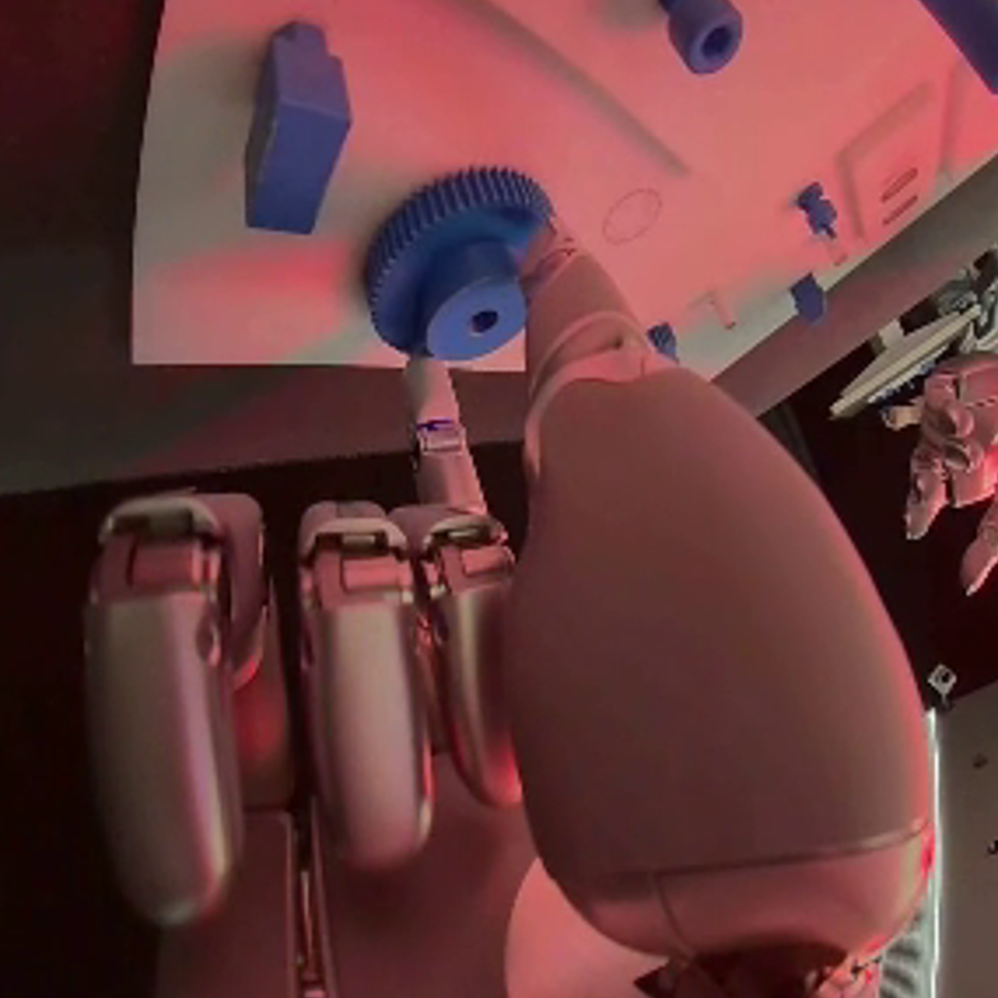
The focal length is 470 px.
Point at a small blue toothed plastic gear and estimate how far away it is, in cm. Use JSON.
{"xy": [453, 264], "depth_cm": 11.7}
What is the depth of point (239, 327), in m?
0.122
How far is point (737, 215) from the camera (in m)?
0.183
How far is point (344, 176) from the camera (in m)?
0.097
